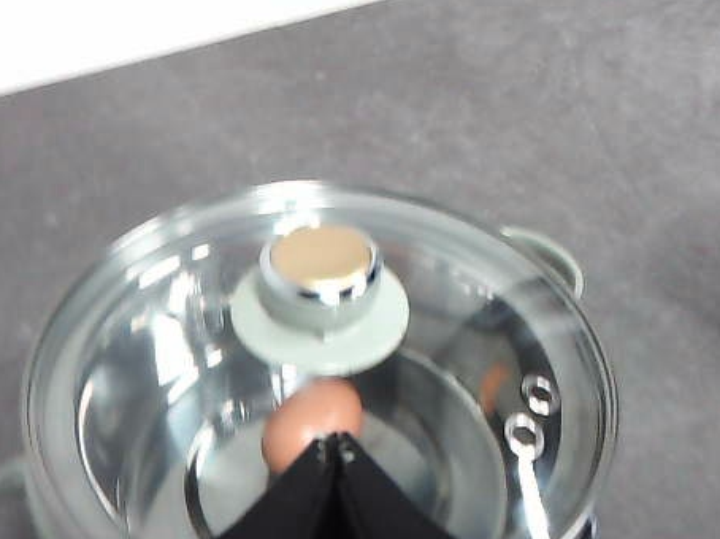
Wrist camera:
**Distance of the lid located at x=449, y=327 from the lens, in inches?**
Its depth is about 15.0 in.

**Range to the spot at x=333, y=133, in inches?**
Maybe 26.9 in.

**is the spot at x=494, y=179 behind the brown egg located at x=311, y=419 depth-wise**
yes

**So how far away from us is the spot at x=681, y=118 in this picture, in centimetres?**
It's about 71.6 cm away.

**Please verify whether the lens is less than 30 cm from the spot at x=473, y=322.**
no

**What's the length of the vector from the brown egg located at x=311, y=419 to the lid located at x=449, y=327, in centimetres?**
Around 11.7 cm, point to point.

